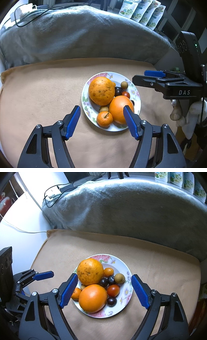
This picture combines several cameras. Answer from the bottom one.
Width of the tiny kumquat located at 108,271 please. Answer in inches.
1.0

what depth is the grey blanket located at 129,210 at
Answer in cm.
17.1

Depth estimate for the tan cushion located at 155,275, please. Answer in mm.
195

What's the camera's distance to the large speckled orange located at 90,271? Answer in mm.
189

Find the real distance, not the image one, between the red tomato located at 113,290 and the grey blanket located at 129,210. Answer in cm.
19.8

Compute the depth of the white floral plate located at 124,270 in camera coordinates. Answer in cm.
21.0

